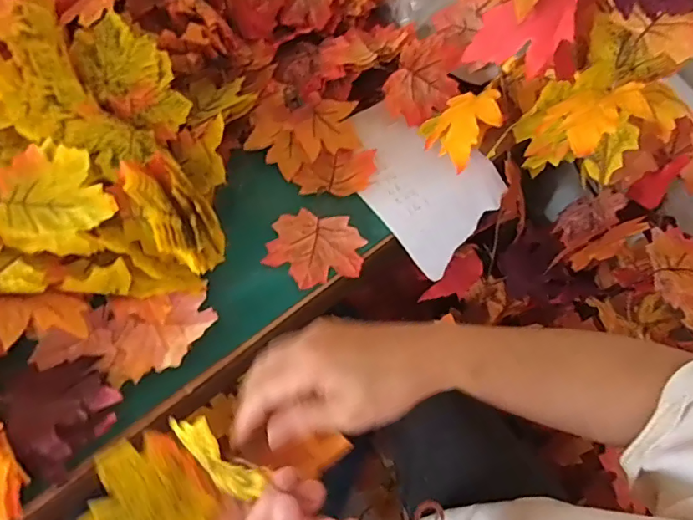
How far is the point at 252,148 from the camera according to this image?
54.0cm

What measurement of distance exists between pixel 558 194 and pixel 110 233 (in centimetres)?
71.0

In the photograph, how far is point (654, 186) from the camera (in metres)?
0.582

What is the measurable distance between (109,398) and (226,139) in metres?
0.294

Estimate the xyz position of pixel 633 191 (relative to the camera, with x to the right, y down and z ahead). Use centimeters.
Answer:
(34.6, -8.2, 61.1)

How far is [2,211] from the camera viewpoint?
0.381m

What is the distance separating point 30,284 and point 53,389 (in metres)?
0.087

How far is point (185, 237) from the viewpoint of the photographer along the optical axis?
16.40 inches

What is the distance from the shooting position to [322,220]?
0.499 metres

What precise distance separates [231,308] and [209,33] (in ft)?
0.872

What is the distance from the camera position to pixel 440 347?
0.995ft

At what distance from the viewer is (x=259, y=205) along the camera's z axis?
1.685 ft

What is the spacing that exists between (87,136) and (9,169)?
6.7cm

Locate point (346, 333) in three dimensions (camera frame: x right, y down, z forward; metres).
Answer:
(0.000, 0.046, 0.315)

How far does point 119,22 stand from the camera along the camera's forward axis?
1.533 ft

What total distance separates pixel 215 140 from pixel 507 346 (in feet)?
1.028

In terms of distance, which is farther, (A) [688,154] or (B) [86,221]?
(A) [688,154]

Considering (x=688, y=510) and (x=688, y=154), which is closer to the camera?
(x=688, y=510)

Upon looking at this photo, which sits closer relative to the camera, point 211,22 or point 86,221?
point 86,221

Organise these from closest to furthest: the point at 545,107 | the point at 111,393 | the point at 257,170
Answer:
the point at 111,393 < the point at 545,107 < the point at 257,170

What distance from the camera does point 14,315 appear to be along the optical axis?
38.3 centimetres

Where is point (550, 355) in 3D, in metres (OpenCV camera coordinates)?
(0.135, 0.063, 0.334)

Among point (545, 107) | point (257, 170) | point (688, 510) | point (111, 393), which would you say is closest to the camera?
point (688, 510)
